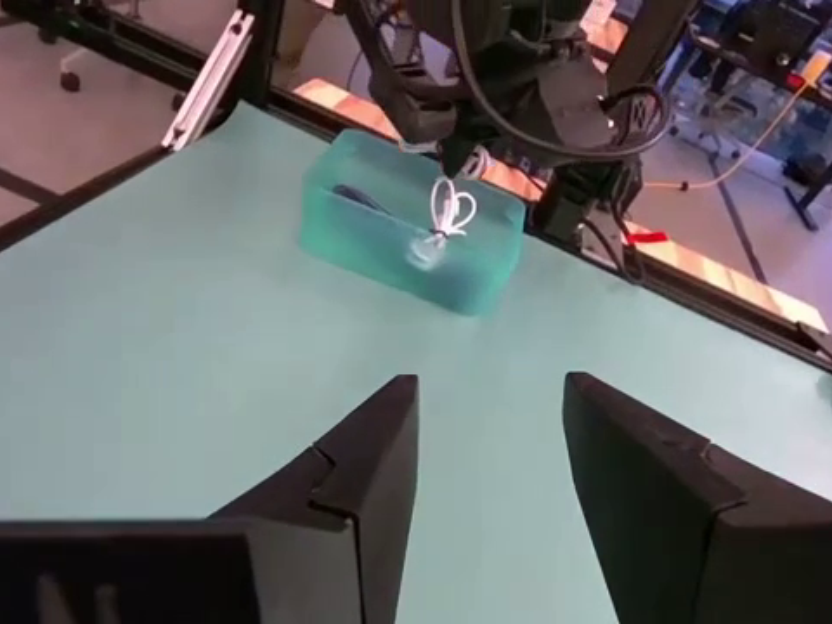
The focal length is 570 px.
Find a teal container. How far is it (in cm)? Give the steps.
Position in the image: (356, 234)
Opposite edges: (303, 179), (515, 265)
Size in the image = √((515 - 303)² + (265 - 179)²) = 229 px
Actual size ≈ 18.0 cm
Depth = focal length × actual size / size in the image = 570 × 18.0 / 229 = 44.8 cm
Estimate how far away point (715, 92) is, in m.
3.741
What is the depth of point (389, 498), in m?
0.073
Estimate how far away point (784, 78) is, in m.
3.208
